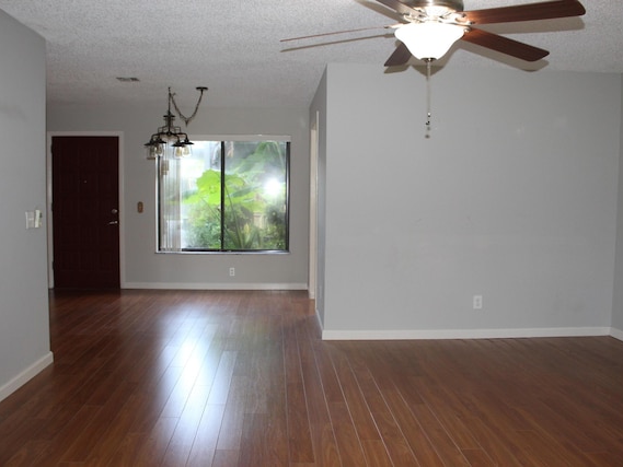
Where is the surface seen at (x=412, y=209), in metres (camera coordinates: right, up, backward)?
(0.89, 0.21, -4.46)

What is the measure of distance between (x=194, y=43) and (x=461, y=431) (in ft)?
10.4

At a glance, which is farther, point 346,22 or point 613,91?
point 613,91

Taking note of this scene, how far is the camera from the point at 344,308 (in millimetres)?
4440

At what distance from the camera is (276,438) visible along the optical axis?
2.62 m

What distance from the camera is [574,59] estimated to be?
417 cm

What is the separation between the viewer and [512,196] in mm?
4560

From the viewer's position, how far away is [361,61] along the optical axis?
4.25 meters

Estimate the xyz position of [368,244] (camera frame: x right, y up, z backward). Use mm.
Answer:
(503, -97, -4435)

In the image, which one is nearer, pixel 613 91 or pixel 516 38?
pixel 516 38

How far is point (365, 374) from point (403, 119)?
2219 mm

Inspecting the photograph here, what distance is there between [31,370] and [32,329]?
278 mm

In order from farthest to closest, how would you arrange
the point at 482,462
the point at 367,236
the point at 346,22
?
the point at 367,236 > the point at 346,22 > the point at 482,462

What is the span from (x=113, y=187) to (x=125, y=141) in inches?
25.1

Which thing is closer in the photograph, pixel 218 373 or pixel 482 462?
pixel 482 462

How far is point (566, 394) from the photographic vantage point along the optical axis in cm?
330

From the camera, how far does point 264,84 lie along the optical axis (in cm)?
514

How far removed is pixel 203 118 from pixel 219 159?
0.58 meters

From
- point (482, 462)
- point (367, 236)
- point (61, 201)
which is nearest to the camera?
point (482, 462)

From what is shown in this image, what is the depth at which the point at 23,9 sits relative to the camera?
9.94 feet

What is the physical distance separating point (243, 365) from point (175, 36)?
96.8 inches

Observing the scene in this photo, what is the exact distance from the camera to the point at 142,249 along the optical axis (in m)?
6.71

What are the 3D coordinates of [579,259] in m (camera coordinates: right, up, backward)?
(2.47, -0.24, -4.67)
